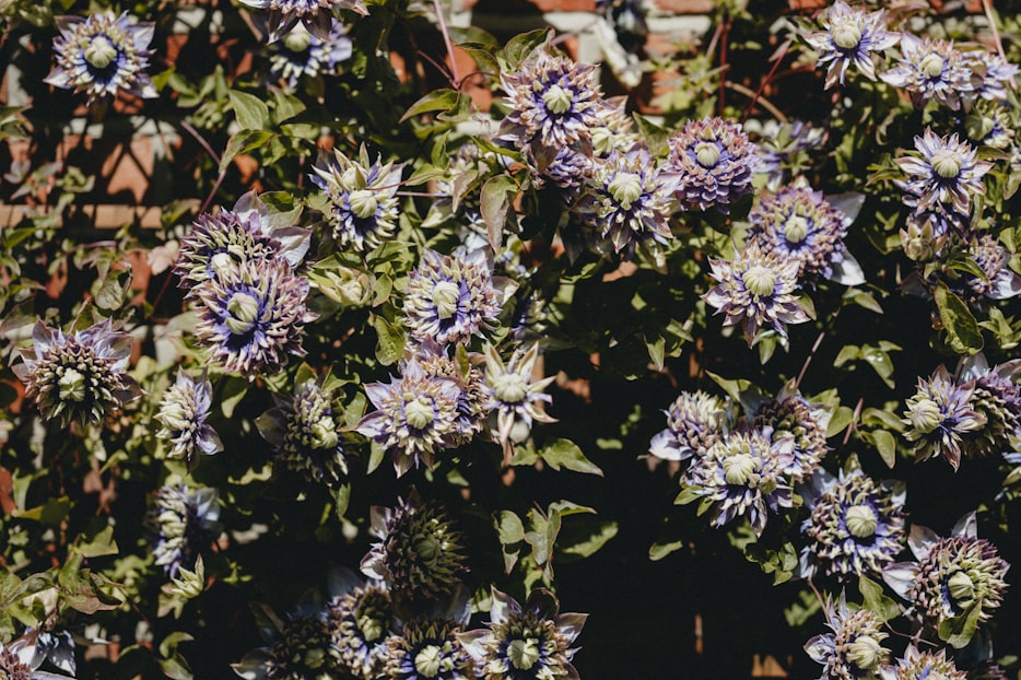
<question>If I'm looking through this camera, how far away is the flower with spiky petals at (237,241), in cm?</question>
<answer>73.2 centimeters or so.</answer>
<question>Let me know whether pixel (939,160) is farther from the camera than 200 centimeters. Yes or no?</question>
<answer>No.</answer>
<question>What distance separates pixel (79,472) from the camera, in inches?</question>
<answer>It's 35.0 inches away.</answer>
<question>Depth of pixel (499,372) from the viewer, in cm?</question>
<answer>The camera is 70.1 centimeters from pixel (499,372).</answer>
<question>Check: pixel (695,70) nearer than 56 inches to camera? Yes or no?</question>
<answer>Yes.</answer>
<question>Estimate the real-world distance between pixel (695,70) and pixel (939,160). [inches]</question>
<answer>Close to 9.4 inches.</answer>
